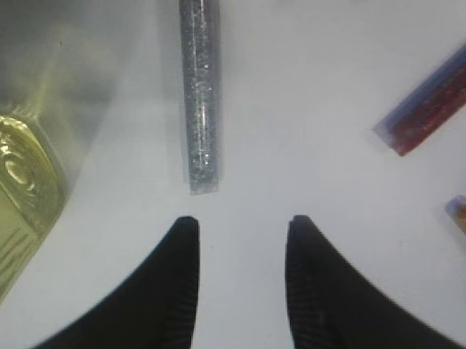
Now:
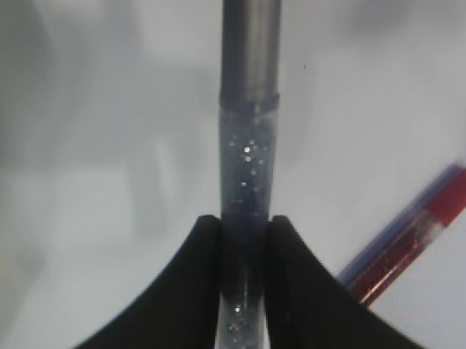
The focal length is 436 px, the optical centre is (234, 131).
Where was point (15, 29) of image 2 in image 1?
out of view
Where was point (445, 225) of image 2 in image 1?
out of view
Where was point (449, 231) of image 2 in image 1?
out of view
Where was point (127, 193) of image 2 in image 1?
out of view
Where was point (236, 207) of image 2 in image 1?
moved
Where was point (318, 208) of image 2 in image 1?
out of view
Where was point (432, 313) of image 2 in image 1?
out of view
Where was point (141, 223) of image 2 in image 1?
[241, 5]
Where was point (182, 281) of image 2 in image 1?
on the gripper
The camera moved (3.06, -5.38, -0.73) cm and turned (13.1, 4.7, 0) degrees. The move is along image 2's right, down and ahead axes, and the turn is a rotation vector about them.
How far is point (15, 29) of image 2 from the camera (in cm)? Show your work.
Same point in image 1: out of view, so can't triangulate
Estimated depth: about 19.3 cm
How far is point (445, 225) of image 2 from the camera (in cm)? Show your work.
Same point in image 1: out of view, so can't triangulate
Estimated depth: about 21.7 cm
